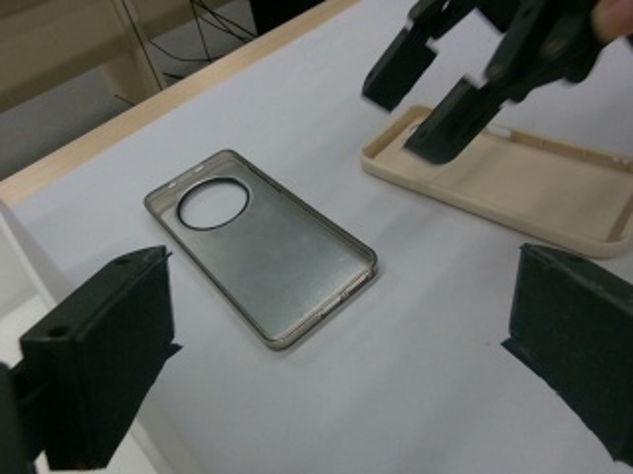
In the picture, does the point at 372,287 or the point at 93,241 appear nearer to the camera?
the point at 372,287

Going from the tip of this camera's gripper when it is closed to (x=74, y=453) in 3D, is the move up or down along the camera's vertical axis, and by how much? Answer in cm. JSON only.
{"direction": "down", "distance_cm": 2.8}

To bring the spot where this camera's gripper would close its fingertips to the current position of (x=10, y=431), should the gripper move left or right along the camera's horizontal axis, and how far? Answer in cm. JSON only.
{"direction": "left", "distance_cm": 4.3}

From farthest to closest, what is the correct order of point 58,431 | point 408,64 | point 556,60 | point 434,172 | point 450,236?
point 434,172 → point 450,236 → point 408,64 → point 556,60 → point 58,431

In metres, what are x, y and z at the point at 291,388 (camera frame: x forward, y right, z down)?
(0.201, -0.012, 0.071)

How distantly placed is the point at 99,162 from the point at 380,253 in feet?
0.89

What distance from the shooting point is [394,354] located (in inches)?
8.06

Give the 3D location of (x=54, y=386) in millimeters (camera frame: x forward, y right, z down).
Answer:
(63, -39, 22)

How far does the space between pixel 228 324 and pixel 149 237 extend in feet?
0.34

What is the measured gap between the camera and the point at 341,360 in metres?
0.21

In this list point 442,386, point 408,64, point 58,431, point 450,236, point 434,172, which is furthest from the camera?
point 434,172

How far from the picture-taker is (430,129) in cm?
18.0

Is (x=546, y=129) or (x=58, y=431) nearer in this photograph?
(x=58, y=431)

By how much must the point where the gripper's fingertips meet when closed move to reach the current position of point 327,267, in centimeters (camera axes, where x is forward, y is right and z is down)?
(13.6, -0.2, 1.1)

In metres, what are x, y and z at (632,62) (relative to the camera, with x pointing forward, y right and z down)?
(0.349, 0.255, -0.142)

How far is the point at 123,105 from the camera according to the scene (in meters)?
1.98

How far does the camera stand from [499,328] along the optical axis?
206 millimetres

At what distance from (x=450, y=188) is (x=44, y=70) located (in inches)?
62.20

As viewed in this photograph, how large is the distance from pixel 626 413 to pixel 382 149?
0.26 metres

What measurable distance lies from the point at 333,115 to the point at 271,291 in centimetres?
18.8

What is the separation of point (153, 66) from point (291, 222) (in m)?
1.62

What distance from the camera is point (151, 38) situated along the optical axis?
156.9cm

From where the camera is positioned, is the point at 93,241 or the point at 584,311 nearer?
the point at 584,311

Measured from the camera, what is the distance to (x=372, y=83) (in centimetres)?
22.3

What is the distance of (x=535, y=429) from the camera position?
0.17 m

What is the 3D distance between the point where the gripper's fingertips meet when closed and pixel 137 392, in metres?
0.06

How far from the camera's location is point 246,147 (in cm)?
35.3
